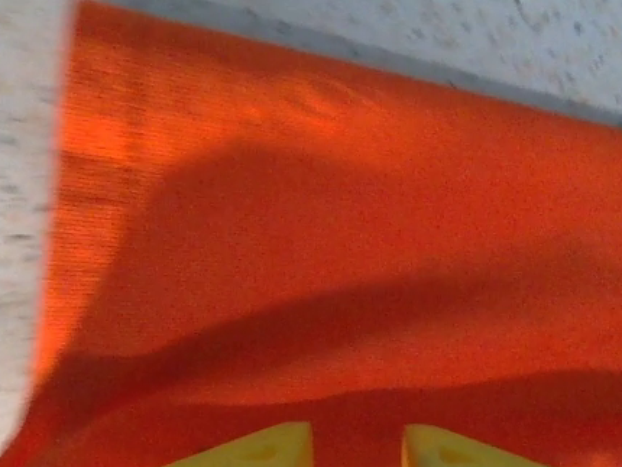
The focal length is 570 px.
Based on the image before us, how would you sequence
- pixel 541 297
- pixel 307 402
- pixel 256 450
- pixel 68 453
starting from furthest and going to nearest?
pixel 541 297, pixel 307 402, pixel 68 453, pixel 256 450

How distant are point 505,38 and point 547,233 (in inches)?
2.61

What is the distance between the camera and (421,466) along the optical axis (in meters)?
0.07

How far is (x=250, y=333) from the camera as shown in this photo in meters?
0.16

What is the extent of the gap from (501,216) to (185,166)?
101 millimetres

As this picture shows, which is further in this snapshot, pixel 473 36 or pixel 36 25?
pixel 473 36

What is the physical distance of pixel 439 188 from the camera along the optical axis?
17.3 centimetres

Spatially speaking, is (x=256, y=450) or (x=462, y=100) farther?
(x=462, y=100)

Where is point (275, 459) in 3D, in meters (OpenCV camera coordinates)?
(-0.005, 0.031, 0.077)

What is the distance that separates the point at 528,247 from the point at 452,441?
4.81 inches

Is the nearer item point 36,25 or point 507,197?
point 36,25

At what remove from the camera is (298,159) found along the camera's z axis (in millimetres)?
159

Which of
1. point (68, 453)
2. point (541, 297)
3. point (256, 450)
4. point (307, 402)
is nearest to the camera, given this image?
point (256, 450)

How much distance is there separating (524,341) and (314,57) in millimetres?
118

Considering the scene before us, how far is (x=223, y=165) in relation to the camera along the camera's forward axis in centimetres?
15.2

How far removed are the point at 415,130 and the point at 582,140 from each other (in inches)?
2.53

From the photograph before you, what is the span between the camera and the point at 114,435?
0.474ft

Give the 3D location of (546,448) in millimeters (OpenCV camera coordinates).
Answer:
(79, 72, 181)

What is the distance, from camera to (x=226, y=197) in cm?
15.4

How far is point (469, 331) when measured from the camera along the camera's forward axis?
18.3 centimetres

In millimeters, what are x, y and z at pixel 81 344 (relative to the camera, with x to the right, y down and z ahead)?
(-59, 29, 148)

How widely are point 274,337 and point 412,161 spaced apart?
0.07 meters

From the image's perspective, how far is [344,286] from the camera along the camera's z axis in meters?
0.17
